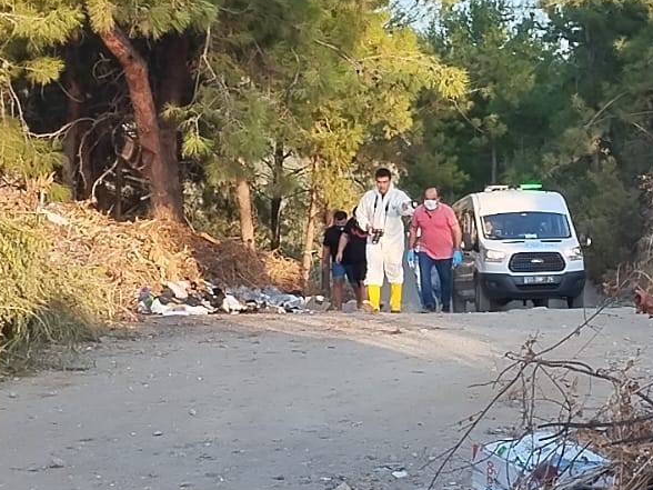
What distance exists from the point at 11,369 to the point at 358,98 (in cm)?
1017

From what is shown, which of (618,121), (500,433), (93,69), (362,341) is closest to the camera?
(500,433)

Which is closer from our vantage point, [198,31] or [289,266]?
[198,31]

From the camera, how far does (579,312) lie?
12260 mm

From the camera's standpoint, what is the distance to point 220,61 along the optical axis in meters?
16.4

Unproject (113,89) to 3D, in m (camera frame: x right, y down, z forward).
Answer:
(-3.24, -2.40, 19.20)

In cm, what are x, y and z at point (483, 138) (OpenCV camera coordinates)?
(455, -309, 3440)

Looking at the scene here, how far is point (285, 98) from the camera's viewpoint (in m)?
16.6

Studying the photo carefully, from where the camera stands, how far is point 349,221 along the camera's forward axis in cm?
1499

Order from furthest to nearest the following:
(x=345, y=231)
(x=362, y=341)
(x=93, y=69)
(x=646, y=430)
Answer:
(x=93, y=69), (x=345, y=231), (x=362, y=341), (x=646, y=430)

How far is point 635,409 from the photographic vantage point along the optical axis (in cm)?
390

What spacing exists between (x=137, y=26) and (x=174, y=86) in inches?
142

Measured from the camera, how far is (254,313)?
1370 cm

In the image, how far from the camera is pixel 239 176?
17619 mm

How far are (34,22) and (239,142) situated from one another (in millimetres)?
2847

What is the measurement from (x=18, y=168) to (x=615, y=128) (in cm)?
1632

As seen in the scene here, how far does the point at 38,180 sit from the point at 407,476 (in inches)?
446

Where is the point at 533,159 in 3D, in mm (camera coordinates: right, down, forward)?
(5457, -2260, 31169)

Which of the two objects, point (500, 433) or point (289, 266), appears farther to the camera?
point (289, 266)

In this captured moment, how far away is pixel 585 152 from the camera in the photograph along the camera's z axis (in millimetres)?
27290

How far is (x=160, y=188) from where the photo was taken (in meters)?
17.7

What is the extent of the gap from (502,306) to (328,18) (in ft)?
15.8

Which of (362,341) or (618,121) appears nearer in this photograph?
(362,341)
